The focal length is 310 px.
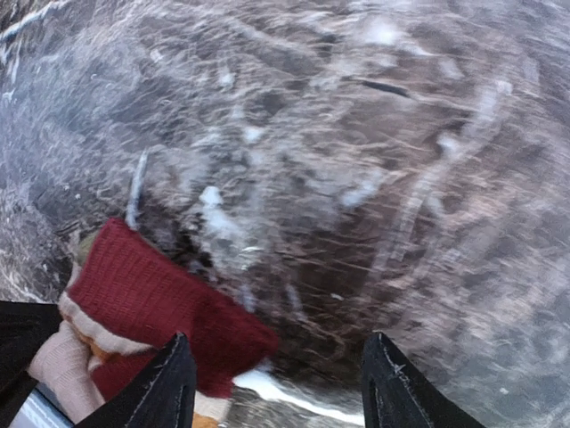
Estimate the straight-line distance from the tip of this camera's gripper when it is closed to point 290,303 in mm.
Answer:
23

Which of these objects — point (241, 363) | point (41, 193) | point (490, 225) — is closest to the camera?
point (490, 225)

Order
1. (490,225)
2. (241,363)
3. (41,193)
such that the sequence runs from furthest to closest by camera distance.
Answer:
(41,193) > (241,363) > (490,225)

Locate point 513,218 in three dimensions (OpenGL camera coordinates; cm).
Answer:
(7.5, -0.1, -7.7)

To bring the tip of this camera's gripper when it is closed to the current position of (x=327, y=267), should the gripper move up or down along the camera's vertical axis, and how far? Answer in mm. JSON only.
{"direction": "up", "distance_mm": 35}

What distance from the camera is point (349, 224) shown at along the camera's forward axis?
3.57 inches

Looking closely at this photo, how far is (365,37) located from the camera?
80 millimetres

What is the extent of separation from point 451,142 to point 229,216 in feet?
0.24

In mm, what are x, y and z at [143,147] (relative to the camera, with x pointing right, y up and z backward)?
(-49, 24, -104)

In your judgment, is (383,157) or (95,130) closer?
(383,157)

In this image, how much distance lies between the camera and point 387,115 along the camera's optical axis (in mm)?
83

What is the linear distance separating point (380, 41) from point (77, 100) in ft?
0.41

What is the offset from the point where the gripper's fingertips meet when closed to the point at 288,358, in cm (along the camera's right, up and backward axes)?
(0.4, -0.1, -1.0)

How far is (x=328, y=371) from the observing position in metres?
0.10

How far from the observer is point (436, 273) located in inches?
3.39

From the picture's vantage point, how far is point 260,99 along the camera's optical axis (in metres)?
0.09

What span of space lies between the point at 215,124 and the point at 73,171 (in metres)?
0.07

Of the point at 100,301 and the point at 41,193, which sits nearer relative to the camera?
the point at 100,301

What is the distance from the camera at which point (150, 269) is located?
0.316 feet

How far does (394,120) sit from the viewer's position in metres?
0.08

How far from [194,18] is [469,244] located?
0.12 metres

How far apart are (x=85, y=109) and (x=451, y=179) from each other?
142mm

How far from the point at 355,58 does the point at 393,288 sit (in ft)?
0.24

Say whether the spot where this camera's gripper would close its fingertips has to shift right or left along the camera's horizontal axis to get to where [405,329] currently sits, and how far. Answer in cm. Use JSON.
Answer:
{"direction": "right", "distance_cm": 4.3}

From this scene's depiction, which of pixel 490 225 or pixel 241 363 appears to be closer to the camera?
pixel 490 225

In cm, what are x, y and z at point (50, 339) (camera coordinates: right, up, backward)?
(-10.1, -5.6, -10.2)

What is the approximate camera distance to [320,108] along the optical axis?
87 millimetres
